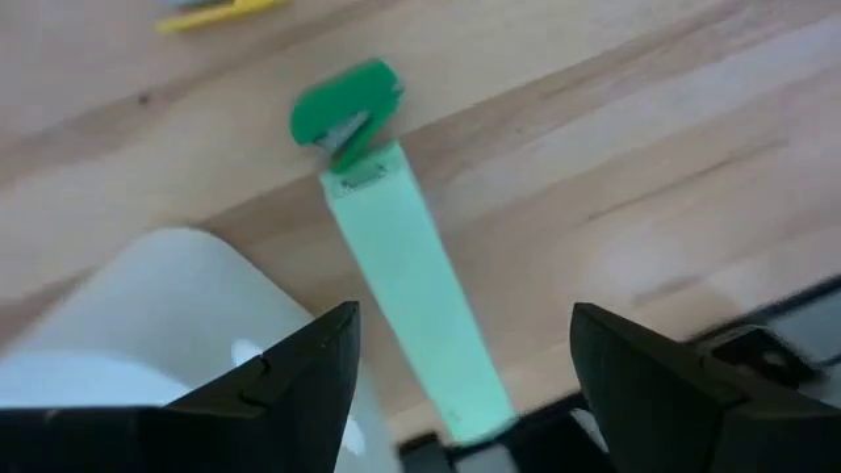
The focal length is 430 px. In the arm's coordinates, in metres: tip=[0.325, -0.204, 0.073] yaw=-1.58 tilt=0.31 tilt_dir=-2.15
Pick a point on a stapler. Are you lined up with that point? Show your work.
Stapler: pixel (410, 296)
Going straight down, the gripper lands at: (424, 244)
Offset right in the picture: about -0.007 m
Offset up in the picture: about -0.018 m
Picture right, in the arm's axes = (cos(yaw), sin(yaw)) = (cos(-1.58), sin(-1.58)) = (-0.009, -1.000)
Picture up, in the arm's axes = (-sin(yaw), cos(yaw)) = (1.000, -0.009)
Move = offset right * picture right + offset up * picture up = -0.007 * (-0.009, -1.000) + (-0.018) * (1.000, -0.009) = (-0.018, 0.007) m
Goal = tip + move = (0.325, -0.204) + (-0.018, 0.007) = (0.307, -0.197) m
Distance to move = sqrt((-0.018)^2 + 0.007^2) = 0.019 m
Lined up (within 0.02 m)? 0.019 < 0.02, so yes
